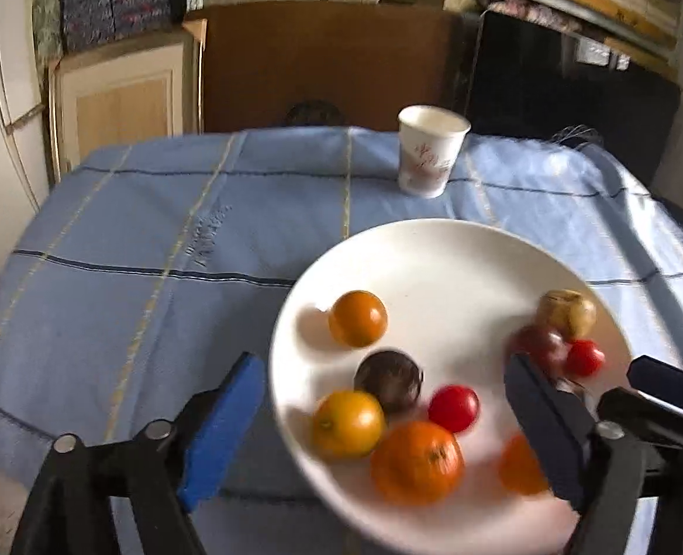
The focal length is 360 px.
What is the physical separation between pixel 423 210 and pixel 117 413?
33.2 centimetres

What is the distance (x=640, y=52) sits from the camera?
81.9 cm

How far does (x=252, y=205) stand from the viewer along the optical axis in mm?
354

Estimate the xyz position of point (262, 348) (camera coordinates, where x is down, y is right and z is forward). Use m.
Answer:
(0.049, -0.055, 0.242)

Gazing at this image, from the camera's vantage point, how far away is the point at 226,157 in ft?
1.375

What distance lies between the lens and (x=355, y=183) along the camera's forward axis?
0.390 m

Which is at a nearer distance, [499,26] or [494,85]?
[499,26]

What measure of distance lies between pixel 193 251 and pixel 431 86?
3.430ft

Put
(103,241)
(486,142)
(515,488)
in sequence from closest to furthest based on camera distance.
(515,488)
(103,241)
(486,142)

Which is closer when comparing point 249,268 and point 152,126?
point 249,268

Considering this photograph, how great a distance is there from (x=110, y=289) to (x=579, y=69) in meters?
1.357

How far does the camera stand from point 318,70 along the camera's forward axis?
3.295ft

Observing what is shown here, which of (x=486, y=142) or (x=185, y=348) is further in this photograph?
(x=486, y=142)

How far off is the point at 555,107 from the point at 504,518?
1.261 m

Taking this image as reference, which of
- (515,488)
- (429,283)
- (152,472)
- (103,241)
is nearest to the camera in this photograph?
(152,472)

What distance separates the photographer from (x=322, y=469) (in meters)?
0.161

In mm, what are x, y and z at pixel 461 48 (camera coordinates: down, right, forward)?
(-743, 368, 948)

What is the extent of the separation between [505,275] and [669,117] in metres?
1.478

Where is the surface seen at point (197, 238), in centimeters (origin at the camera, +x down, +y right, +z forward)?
(-3.5, -13.5, 31.7)

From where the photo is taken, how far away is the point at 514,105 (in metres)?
0.992

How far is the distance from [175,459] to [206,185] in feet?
1.179

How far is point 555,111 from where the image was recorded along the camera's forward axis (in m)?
0.980

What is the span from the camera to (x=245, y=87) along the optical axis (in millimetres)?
1021
